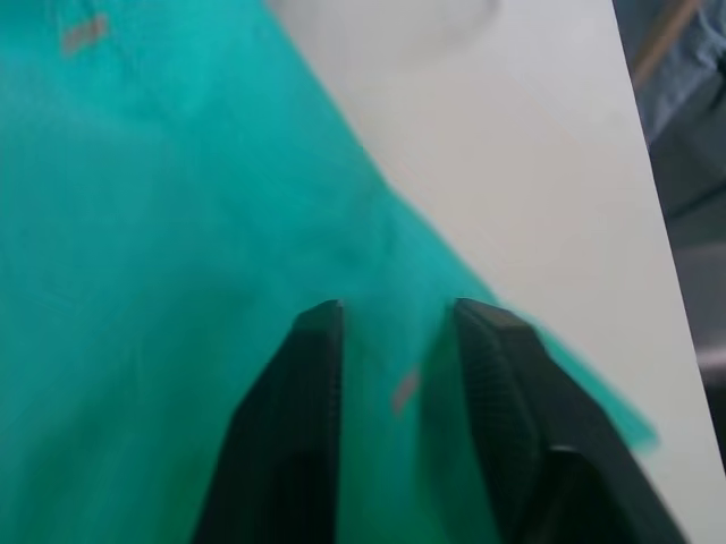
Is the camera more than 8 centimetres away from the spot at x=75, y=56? Yep
